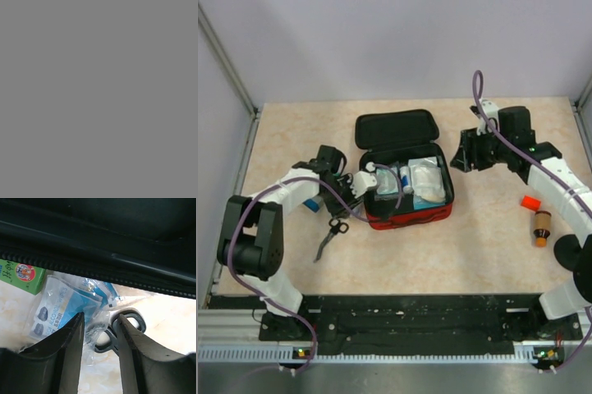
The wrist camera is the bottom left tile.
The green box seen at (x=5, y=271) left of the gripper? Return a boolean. true
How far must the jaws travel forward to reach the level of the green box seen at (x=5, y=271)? Around 1.9 cm to go.
